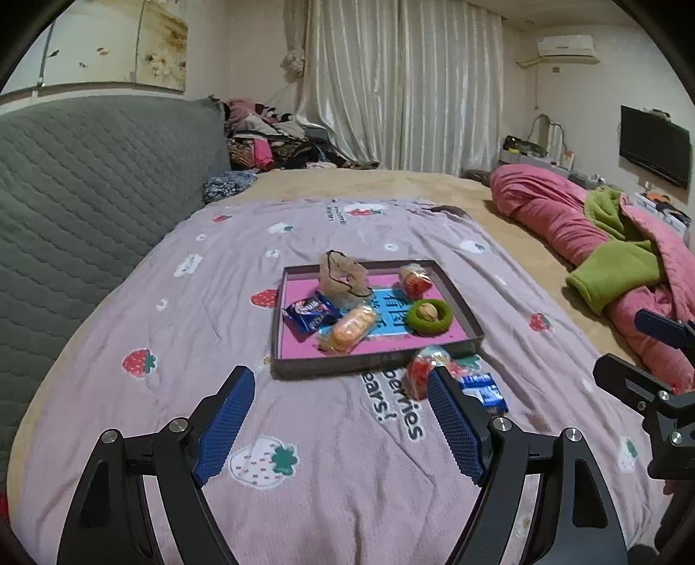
the spot at pixel (551, 157) depth estimate = 2.18 m
estimated depth of the spot at pixel (387, 128) = 2.26 m
estimated 3D distance, the spot at pixel (422, 134) to the spot at pixel (551, 157) = 1.71 m
depth at the spot at pixel (174, 353) = 0.34 m
point-to-point distance the spot at pixel (174, 353)–the spot at pixel (387, 128) = 2.70 m
sensor-to-spot at pixel (409, 144) distance = 2.37 m
the spot at pixel (235, 403) distance to camera = 0.09 m
